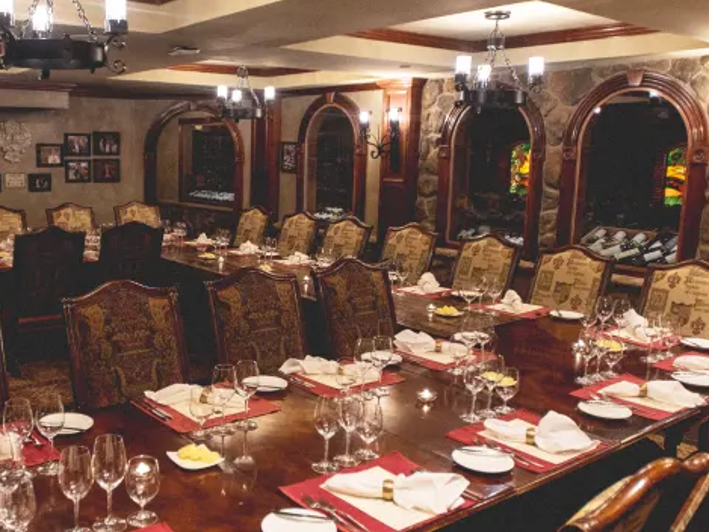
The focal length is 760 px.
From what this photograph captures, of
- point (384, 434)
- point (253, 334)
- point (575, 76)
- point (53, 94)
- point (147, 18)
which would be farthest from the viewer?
point (53, 94)

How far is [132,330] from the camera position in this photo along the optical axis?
9.89 ft

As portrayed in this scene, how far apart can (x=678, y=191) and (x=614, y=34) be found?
1880 mm

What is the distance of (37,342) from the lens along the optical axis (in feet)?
15.9

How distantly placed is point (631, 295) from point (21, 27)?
487 cm

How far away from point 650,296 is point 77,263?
3.48m

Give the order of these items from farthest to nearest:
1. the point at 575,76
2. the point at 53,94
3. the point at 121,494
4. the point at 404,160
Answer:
the point at 53,94, the point at 404,160, the point at 575,76, the point at 121,494

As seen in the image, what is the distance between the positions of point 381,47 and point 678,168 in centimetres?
284

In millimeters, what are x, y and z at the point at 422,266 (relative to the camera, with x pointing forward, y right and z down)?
(6087, 508, 7)

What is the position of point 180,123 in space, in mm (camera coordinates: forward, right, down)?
(11785, -2757, -2251)

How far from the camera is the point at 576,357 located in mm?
3252

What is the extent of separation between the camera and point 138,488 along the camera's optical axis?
5.79ft

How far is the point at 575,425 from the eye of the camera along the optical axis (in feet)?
8.34

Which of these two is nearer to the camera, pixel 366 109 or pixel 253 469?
pixel 253 469

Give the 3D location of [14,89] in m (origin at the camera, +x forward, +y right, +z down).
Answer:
(9.09, -4.25, -2.20)

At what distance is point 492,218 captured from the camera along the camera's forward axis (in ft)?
26.4

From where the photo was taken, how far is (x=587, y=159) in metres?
6.83

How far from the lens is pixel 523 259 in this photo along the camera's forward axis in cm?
718

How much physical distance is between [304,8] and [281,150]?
5655 mm

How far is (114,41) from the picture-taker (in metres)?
3.49

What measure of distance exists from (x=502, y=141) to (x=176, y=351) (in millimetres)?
5652

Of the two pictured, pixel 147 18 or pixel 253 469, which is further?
pixel 147 18
